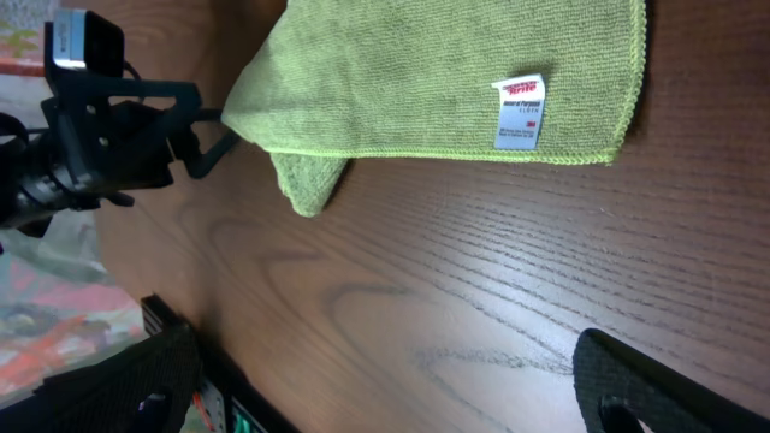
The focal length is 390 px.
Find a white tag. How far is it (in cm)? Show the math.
Position in the image: (522, 89)
Endpoints: (518, 77), (518, 149)
Size in the image = 149 − 77 = 72 px
Physical size ≈ 3.2 cm
Distance = focal length × physical size ÷ size in the image = 390 × 3.2 ÷ 72 = 17.3 cm
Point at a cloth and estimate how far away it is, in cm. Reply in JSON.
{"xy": [367, 78], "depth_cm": 23.1}
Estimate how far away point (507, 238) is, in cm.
20.0
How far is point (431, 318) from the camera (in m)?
0.244
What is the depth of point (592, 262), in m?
0.173
